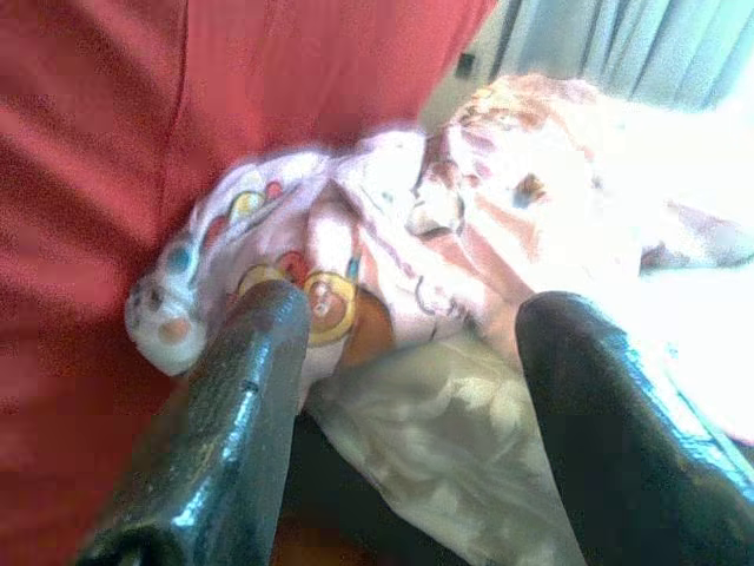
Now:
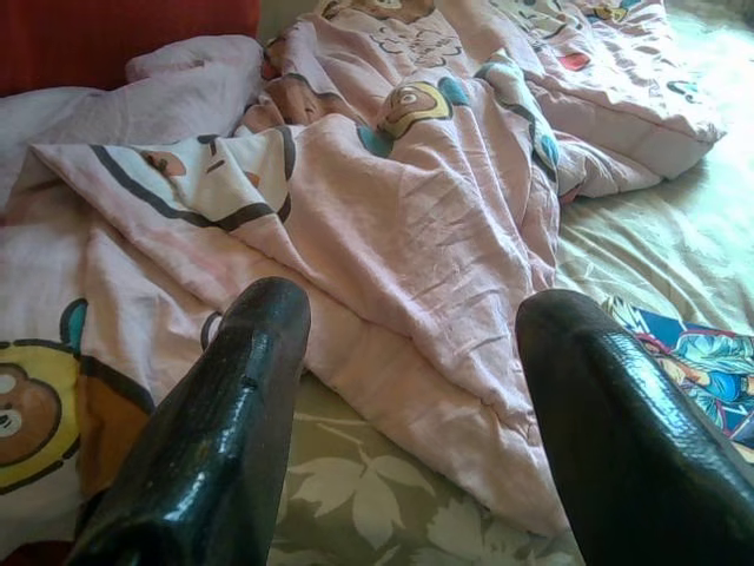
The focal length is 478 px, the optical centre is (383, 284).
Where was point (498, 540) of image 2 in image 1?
hidden
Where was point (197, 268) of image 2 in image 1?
[410, 256]
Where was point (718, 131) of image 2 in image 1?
out of view
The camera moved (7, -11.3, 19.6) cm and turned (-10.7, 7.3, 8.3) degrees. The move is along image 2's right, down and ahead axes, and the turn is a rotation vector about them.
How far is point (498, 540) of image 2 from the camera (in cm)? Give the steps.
Same point in image 1: hidden, so can't triangulate
Depth ≈ 28.1 cm
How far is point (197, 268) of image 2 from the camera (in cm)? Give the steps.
Same point in image 1: (410, 256)
Lens distortion: small
Without the rotation = (410, 256) rotated by (10.7, -7.3, -8.3) degrees = (338, 165)
Shift in x = 338 - 197 = 141 px
Pixels from centre = 338 - 383 = -45 px
Depth = (focal length × move right - pixels from centre × move ahead) / shift = (478 × 7 - (-45) × 19.6) / 141 = (3346 - (-882)) / 141 = 4228 / 141 = 30.0 cm
